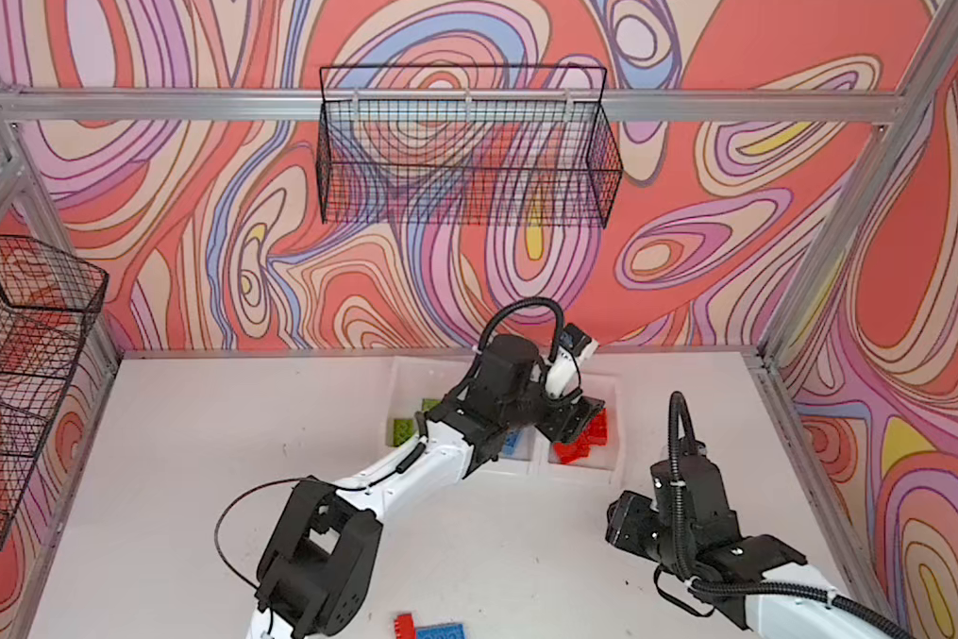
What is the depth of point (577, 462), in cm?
106.5
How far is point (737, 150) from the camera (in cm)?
101.2
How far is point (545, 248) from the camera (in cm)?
113.7
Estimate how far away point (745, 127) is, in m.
0.987
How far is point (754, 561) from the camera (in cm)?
61.8
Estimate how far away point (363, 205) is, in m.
1.068
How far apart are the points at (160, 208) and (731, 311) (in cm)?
98.3
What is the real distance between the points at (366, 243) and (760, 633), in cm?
79.7
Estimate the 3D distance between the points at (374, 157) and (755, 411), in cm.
75.8
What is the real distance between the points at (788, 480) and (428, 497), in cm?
67.0
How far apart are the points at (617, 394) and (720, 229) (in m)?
0.315
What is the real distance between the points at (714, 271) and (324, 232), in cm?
65.8
